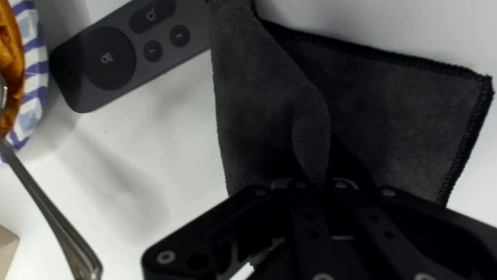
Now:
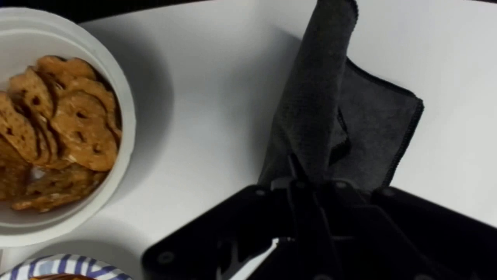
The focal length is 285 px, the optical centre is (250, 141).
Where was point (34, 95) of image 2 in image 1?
out of view
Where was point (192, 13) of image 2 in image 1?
out of view
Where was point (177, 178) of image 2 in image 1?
out of view
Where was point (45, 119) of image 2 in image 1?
out of view
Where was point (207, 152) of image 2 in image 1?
out of view
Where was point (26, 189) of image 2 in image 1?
out of view
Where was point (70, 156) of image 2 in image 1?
out of view
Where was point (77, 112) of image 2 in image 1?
out of view
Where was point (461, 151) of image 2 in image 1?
out of view
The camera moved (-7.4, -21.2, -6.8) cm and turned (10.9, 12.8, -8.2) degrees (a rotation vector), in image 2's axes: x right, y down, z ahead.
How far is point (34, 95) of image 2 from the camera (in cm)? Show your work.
Match in image 1: out of view, so can't triangulate
Estimated depth ≈ 21.4 cm
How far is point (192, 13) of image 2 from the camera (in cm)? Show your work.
Match in image 1: out of view, so can't triangulate
Estimated depth ≈ 25.4 cm
